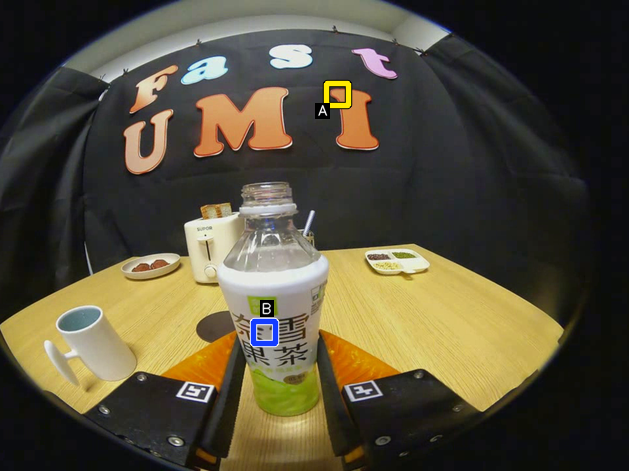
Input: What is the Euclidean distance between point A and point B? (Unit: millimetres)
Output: 755
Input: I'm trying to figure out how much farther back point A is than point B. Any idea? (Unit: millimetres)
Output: 466
